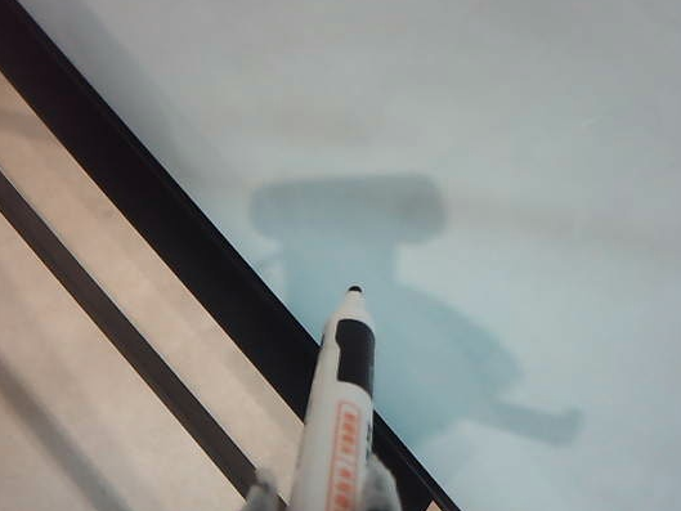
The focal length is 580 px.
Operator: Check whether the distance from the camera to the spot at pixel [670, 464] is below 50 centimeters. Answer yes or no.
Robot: Yes
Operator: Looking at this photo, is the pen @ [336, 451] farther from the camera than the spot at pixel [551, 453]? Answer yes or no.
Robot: No
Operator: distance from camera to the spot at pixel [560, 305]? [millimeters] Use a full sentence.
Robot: In camera coordinates, the spot at pixel [560, 305] has a depth of 200 millimeters.
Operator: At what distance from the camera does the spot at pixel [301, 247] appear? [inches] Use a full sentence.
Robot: In camera coordinates, the spot at pixel [301, 247] has a depth of 11.9 inches.
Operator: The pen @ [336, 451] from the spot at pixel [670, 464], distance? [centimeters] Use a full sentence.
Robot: Measured in 3D, the distance from the pen @ [336, 451] to the spot at pixel [670, 464] is 15.8 centimeters.
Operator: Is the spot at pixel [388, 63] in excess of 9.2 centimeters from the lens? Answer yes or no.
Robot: Yes
